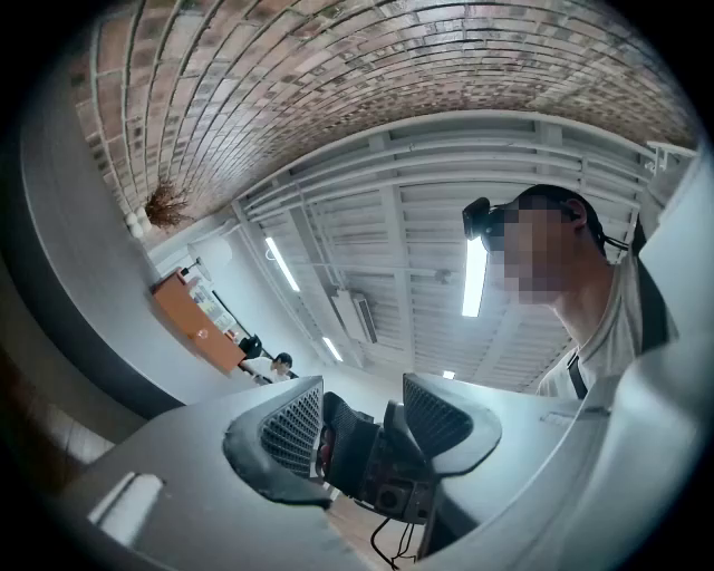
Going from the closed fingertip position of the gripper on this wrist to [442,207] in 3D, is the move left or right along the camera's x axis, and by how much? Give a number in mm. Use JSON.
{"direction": "right", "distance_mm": 952}

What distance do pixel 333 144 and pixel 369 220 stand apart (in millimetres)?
1093

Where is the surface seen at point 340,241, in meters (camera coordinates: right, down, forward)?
(-0.312, -0.754, 2.700)

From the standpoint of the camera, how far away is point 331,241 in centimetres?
277.1

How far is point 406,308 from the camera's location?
8.848 ft

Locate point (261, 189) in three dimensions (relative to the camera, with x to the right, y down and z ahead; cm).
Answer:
(-181.0, -181.6, 258.9)

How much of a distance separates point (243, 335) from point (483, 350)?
214.04 inches

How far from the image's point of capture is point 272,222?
3068 mm

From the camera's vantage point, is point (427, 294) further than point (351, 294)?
No

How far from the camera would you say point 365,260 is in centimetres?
273.2

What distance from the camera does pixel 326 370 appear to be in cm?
490.4

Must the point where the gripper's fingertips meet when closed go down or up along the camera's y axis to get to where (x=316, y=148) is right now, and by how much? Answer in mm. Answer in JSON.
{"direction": "up", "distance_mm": 1415}

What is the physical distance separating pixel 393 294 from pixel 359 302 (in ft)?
2.059

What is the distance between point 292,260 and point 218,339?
3535 mm

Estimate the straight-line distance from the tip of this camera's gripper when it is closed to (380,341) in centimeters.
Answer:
416.4

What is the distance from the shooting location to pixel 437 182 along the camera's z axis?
158.2cm

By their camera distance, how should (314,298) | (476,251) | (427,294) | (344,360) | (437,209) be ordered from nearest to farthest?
(476,251) → (437,209) → (427,294) → (314,298) → (344,360)

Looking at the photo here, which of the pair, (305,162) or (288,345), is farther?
(288,345)

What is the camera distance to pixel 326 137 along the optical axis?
108.1 cm

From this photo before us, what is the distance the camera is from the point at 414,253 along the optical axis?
2275 mm

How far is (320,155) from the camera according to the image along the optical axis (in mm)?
1923

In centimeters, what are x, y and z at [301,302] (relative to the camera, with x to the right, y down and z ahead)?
(-153.0, 41.4, 429.1)

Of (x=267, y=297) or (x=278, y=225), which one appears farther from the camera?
(x=267, y=297)

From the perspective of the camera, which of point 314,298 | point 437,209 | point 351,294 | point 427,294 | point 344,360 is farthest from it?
point 344,360

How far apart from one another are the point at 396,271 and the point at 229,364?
2236 millimetres

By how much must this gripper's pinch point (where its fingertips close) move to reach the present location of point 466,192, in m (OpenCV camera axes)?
(1.152, -1.084, 1.393)

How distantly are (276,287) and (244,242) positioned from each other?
1236 mm
